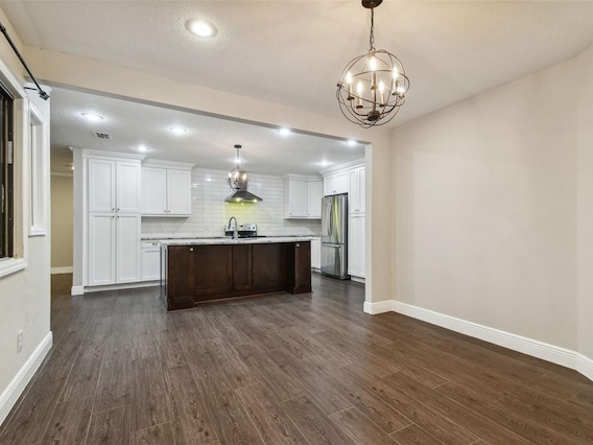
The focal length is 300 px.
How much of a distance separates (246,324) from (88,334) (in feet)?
5.43

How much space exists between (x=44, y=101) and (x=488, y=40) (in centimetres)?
366

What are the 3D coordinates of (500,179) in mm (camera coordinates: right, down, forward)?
(1987, -422, 2808)

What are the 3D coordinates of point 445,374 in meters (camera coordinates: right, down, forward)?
(1.16, 1.18, 2.26)

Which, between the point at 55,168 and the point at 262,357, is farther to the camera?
the point at 55,168

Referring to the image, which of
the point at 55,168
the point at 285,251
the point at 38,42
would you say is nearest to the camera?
the point at 38,42

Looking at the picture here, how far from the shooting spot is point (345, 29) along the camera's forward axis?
6.61 ft

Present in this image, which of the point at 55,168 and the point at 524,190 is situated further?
the point at 55,168

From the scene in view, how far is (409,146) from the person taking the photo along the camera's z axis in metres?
3.78

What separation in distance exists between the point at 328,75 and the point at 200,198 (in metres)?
4.86

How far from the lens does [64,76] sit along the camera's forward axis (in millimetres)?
2372

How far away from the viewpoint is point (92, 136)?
174 inches

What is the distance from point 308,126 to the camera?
11.3ft

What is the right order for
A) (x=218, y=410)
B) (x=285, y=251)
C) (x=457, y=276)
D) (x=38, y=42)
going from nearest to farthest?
1. (x=218, y=410)
2. (x=38, y=42)
3. (x=457, y=276)
4. (x=285, y=251)

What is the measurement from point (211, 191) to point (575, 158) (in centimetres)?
622

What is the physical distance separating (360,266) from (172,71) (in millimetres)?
4613

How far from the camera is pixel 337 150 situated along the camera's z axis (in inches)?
205

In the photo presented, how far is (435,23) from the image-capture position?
193 centimetres

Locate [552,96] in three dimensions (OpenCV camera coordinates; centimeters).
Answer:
(218, -107, 244)

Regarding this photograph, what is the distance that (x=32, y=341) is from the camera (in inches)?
93.1

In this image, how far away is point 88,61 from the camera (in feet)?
8.01

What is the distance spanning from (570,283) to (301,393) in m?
2.33

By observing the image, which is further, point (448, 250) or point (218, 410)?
point (448, 250)
